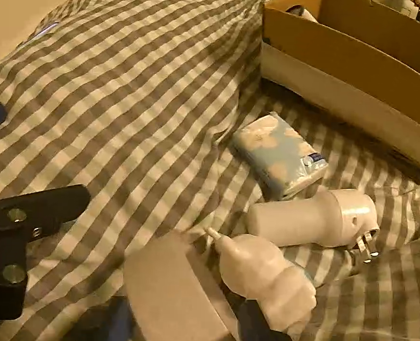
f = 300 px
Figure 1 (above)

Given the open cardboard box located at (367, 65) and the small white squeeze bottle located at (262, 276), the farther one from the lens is the open cardboard box.
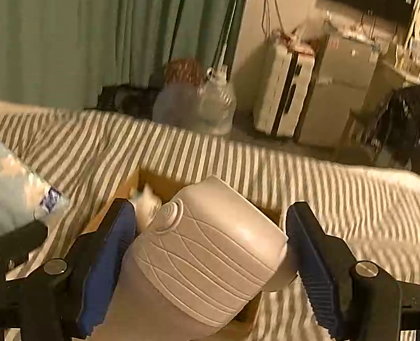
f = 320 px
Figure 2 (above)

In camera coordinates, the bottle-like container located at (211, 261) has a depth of 3.8 in.
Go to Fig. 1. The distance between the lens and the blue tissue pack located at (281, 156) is 9.4 in.
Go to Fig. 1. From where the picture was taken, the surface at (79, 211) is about 4.8 in away.
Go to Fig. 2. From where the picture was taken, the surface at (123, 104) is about 84.6 in away.
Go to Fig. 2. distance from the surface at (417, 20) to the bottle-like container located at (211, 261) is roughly 104.6 in
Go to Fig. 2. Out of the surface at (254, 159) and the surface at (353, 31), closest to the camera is the surface at (254, 159).
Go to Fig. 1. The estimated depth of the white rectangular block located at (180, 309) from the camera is 3.9 in.
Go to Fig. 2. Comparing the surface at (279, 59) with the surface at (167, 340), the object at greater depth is the surface at (279, 59).
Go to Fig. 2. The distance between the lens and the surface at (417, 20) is 73.5 in.
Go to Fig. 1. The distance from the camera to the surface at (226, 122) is 10.7 in.
